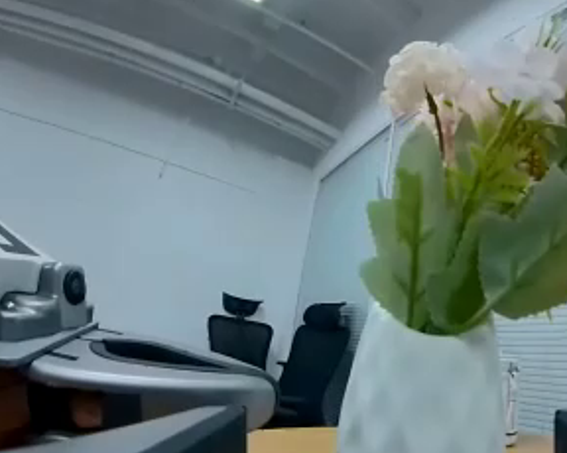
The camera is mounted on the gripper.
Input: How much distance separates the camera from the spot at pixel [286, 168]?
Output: 3.01 m
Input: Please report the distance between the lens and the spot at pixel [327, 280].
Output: 2.01 m
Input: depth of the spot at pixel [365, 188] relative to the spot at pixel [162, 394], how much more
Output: 1.84 m
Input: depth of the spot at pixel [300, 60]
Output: 2.73 m
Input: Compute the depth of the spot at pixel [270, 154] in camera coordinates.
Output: 3.01 m
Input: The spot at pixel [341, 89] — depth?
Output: 2.90 m
